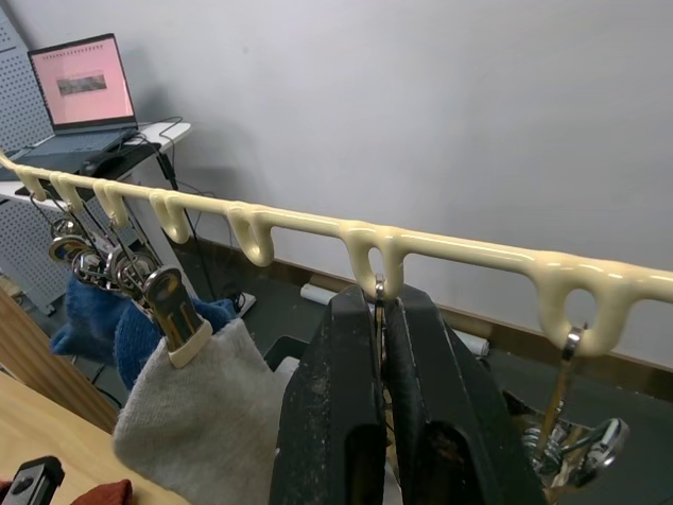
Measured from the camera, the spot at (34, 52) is 1.168m away.
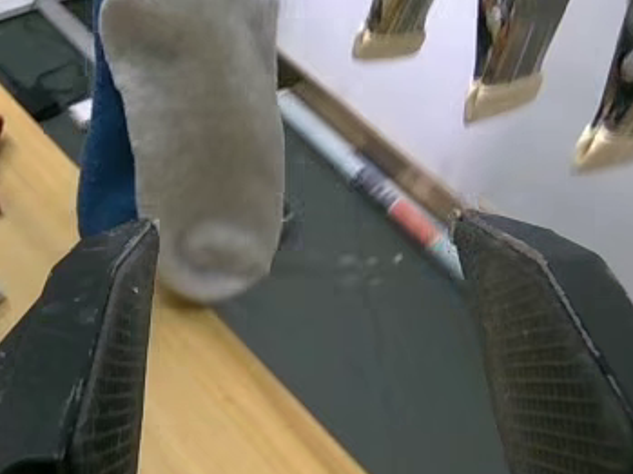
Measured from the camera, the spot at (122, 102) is 0.321m away.
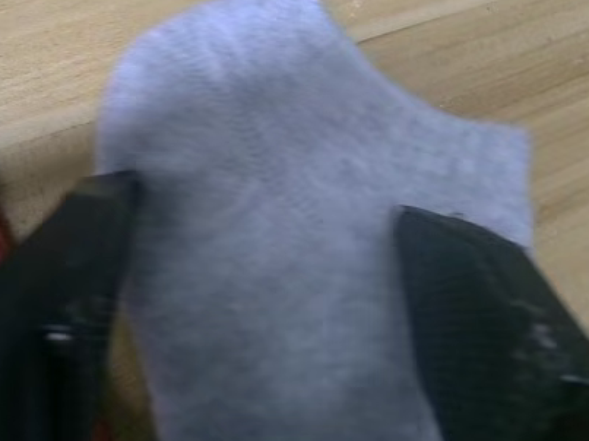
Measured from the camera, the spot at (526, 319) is 0.075m away.
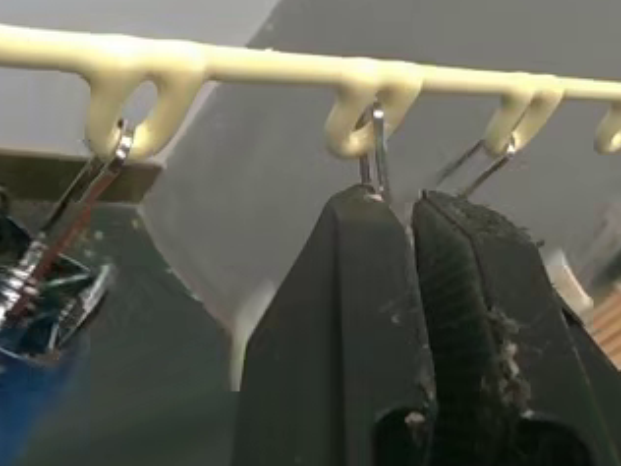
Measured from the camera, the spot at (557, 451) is 0.064m away.
